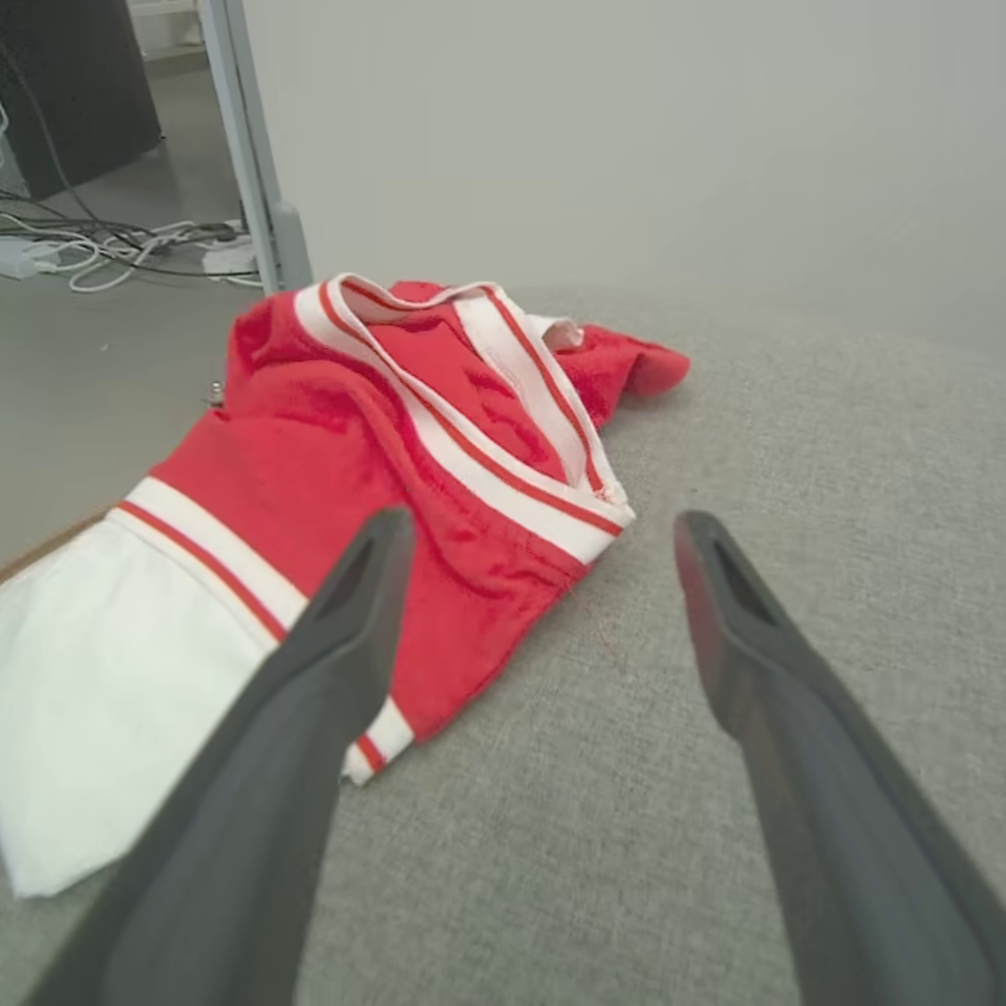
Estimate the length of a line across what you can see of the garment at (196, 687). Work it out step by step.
Actual span ≈ 21.2 cm
Opposite edges: (15, 891), (530, 313)
Span in pixels = √((530 − 15)² + (891 − 313)²) = 774 px
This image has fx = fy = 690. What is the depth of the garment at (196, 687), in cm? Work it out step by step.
Distance = focal length × actual span ÷ span in pixels = 690 × 21.2 ÷ 774 = 18.9 cm
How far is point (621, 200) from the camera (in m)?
0.683
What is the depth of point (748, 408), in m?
0.289
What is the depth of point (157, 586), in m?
0.193
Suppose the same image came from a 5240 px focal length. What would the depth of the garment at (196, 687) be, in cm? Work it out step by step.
Distance = focal length × actual span ÷ span in pixels = 5240 × 21.2 ÷ 774 = 143.5 cm
